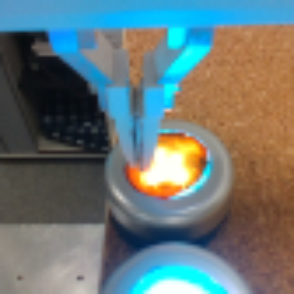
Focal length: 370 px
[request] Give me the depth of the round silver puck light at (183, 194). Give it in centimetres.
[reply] 17.6
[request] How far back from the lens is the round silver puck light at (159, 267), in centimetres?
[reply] 15.3
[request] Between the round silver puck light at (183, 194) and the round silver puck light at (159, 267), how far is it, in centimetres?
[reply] 3.8
